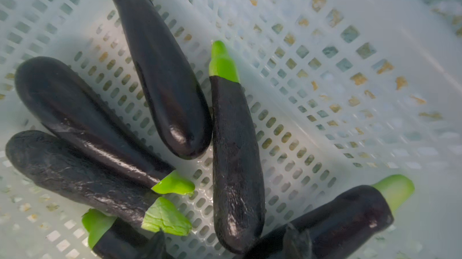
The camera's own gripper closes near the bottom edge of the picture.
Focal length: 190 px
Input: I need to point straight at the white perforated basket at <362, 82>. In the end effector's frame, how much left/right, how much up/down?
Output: 0.081 m right, 0.063 m up.
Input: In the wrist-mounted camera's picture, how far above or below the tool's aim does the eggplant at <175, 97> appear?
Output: 0.047 m up.
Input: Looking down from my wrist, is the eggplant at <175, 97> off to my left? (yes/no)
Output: Yes.
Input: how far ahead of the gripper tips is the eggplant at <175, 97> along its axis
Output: 0.072 m.
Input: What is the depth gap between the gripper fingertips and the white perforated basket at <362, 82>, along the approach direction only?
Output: 0.049 m.
